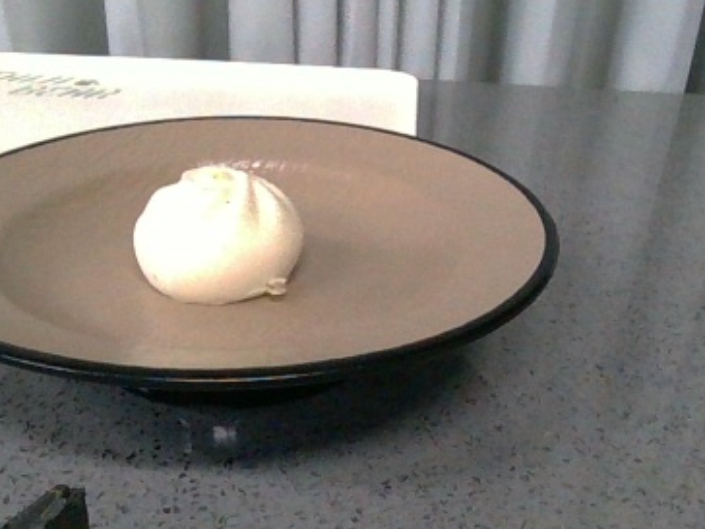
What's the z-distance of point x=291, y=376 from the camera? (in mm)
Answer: approx. 175 millimetres
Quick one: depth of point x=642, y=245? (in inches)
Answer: approx. 15 inches
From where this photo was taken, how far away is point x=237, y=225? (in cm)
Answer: approx. 25 centimetres
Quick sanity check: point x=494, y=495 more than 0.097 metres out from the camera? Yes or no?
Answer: yes
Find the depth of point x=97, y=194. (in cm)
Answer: approx. 32 centimetres
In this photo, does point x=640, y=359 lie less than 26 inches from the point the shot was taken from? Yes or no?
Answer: yes
